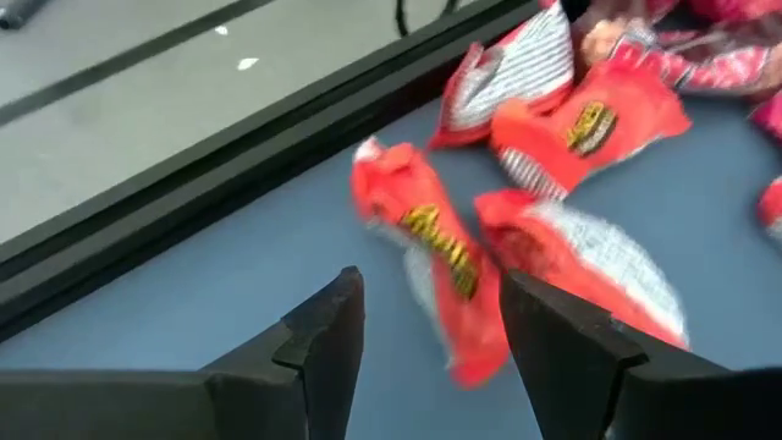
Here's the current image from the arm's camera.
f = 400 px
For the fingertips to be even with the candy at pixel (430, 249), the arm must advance 13 millimeters.
